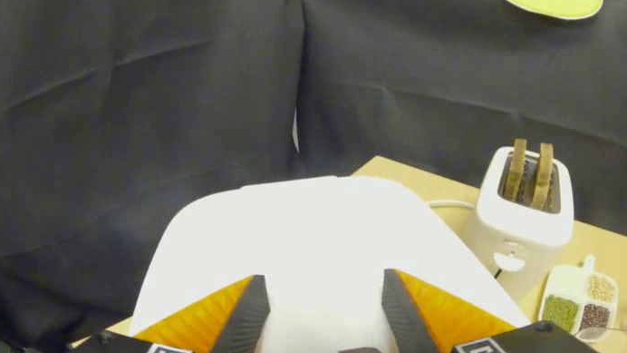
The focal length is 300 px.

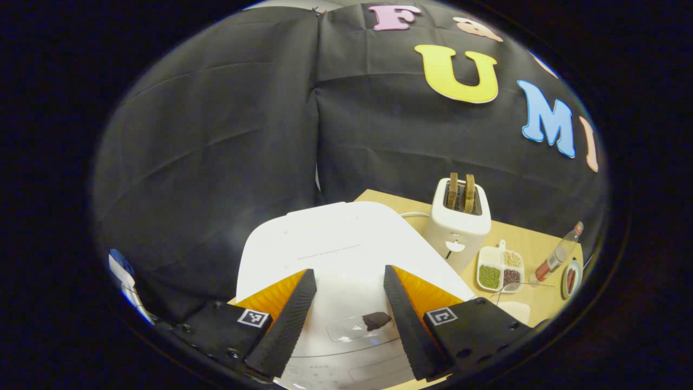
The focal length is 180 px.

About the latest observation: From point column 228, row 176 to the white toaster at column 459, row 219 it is 77.3 centimetres.
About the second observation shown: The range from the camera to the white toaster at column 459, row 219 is 29.1 centimetres.
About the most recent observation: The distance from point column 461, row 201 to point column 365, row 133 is 52.2 centimetres.
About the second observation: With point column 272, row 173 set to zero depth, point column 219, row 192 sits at -14.9 centimetres.
